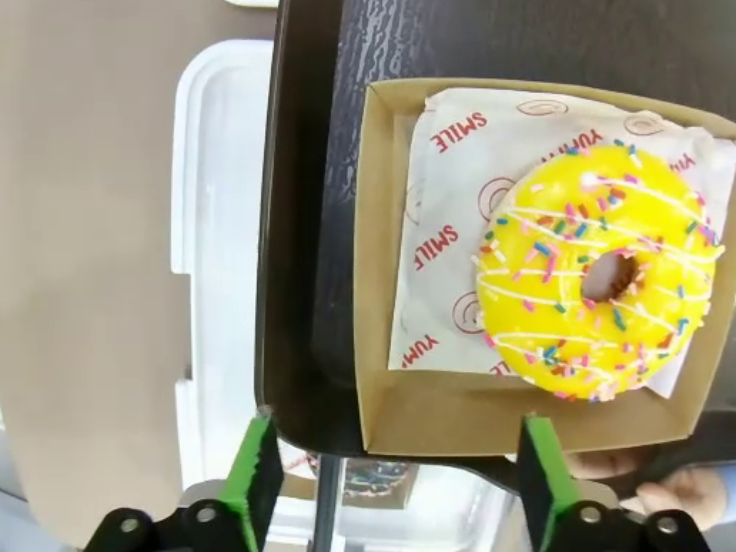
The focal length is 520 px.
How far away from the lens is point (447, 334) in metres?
0.215

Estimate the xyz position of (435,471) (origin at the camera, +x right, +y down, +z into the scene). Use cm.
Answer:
(6.4, 18.4, 46.0)

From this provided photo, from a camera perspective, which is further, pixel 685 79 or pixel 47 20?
pixel 47 20

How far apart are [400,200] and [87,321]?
14.47 inches

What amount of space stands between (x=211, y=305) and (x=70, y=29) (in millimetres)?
274

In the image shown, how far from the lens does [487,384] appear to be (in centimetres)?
22.0

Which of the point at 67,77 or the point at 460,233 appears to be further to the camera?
the point at 67,77

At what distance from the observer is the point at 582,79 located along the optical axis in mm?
192

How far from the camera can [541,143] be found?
18.0cm

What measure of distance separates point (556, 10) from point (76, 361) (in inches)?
19.08

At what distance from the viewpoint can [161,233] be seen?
16.08 inches

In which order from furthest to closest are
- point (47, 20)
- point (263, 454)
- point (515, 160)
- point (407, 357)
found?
point (47, 20), point (407, 357), point (515, 160), point (263, 454)

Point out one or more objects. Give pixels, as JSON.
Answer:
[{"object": "yellow sprinkled donut", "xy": [598, 291]}, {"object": "cardboard box", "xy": [381, 313]}]

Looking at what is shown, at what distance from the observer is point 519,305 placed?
0.178m

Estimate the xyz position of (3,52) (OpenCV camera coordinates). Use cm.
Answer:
(-32.8, -20.9, 35.6)

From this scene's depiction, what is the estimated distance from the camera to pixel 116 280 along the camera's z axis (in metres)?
0.420

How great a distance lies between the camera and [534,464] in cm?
11.6

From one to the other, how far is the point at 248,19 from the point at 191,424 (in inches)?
13.66
